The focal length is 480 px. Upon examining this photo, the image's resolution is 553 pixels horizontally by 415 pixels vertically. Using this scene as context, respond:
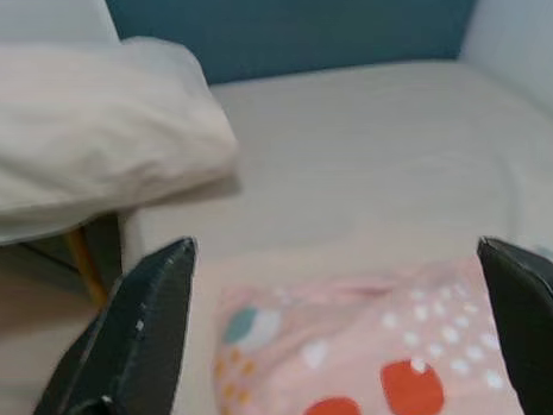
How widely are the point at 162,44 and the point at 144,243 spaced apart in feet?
1.10

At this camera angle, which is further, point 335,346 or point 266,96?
point 266,96

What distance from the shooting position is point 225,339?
462mm

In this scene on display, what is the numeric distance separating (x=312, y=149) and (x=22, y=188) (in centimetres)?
42.5

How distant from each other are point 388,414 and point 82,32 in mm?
759

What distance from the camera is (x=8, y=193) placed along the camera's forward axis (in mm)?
576

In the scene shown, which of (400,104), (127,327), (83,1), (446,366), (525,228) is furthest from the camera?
(400,104)

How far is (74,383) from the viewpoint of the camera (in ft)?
0.23

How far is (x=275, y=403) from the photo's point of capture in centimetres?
34.8

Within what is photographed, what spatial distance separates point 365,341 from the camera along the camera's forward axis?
0.36 m

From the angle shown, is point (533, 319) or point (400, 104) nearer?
point (533, 319)

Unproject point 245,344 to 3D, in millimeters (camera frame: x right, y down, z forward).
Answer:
(-27, 121, 432)

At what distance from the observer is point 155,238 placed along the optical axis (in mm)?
629

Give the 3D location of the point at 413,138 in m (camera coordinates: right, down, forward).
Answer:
(0.237, -0.119, 0.821)

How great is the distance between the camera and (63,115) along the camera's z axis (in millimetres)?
580

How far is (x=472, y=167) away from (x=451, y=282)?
42.5 centimetres

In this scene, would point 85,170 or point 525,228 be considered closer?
point 85,170

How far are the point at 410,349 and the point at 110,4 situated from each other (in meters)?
0.75

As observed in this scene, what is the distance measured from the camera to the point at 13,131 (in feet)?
1.85

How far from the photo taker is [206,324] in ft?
1.71

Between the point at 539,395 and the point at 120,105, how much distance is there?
1.930 feet

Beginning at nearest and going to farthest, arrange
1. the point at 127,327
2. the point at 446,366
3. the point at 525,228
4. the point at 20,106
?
the point at 127,327 → the point at 446,366 → the point at 20,106 → the point at 525,228

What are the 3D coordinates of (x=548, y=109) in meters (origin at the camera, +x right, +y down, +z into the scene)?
(0.526, -0.188, 0.897)
